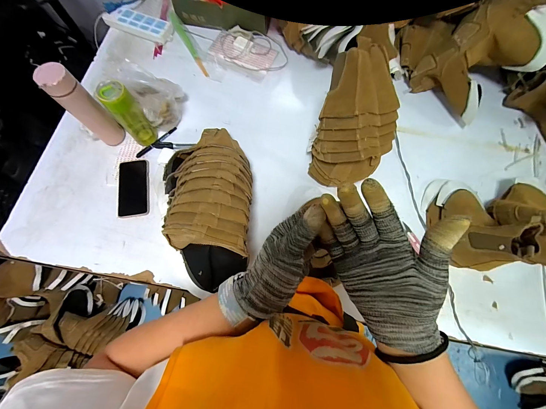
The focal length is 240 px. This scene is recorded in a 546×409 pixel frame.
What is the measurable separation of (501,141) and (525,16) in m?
0.343

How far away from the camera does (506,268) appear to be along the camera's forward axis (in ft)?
2.092

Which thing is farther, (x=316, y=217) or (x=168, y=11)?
(x=168, y=11)

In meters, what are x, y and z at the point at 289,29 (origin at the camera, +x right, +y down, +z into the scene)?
(0.054, -0.581, 0.798)

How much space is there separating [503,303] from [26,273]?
67.58 inches

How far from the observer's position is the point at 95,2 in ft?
4.125

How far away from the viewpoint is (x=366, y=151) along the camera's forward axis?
52.4cm

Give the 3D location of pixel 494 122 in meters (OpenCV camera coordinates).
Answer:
(0.750, -0.277, 0.816)

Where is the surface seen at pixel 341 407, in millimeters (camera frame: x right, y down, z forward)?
(57, 168, 198)

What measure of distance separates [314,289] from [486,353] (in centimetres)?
158.4

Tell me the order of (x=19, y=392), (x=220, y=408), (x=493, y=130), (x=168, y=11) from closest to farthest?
(x=220, y=408) → (x=19, y=392) → (x=493, y=130) → (x=168, y=11)

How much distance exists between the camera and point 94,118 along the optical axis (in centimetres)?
62.5

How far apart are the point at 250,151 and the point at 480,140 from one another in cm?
75.9

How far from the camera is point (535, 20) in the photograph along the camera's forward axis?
2.193 ft

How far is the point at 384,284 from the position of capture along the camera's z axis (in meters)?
0.237

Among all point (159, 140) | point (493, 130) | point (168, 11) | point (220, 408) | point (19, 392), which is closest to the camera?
point (220, 408)

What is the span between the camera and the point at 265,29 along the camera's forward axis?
0.860 m

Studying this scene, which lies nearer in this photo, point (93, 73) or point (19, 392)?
point (19, 392)

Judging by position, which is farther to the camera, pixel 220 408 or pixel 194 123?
pixel 194 123

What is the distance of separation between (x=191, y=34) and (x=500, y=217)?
1.131 meters

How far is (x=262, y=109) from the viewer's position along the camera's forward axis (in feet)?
2.561

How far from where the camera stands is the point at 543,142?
2.528 ft

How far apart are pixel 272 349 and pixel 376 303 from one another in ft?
0.374
